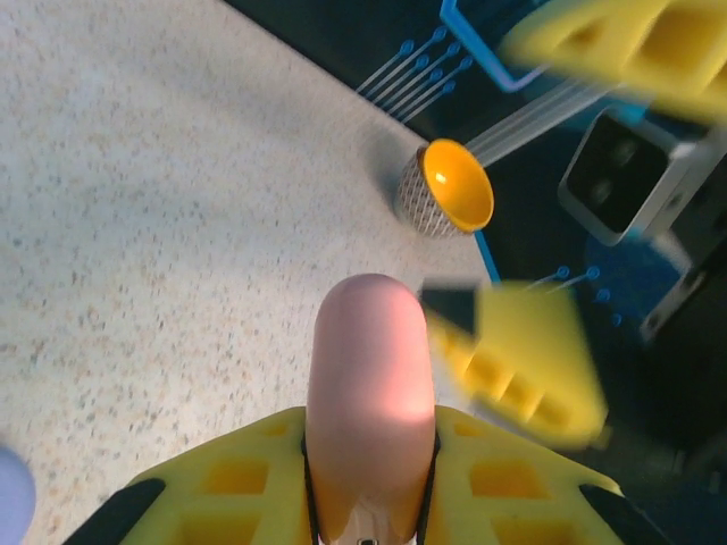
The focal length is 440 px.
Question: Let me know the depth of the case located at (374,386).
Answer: The distance from the camera to the case located at (374,386) is 2.5 inches.

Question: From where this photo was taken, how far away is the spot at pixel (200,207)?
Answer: The spot at pixel (200,207) is at a depth of 11.9 inches.

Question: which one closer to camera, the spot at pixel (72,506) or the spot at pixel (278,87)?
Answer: The nearer to the camera, of the spot at pixel (72,506) and the spot at pixel (278,87), is the spot at pixel (72,506).

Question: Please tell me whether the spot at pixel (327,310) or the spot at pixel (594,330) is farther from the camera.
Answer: Checking the spot at pixel (327,310) against the spot at pixel (594,330), the farther from the camera turns out to be the spot at pixel (594,330).

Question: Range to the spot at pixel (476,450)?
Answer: The depth of the spot at pixel (476,450) is 2.7 inches.

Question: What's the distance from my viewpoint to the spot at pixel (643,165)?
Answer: The distance from the camera to the spot at pixel (643,165) is 6.1 inches.

